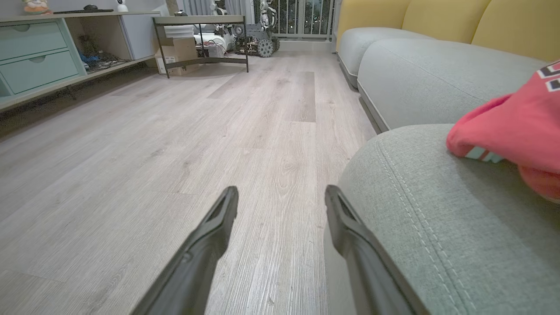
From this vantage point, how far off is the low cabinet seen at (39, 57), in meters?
1.116 m
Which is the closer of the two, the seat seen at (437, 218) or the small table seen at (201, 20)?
the seat
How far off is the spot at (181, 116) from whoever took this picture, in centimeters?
123.9 cm
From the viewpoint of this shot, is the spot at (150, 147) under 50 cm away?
no
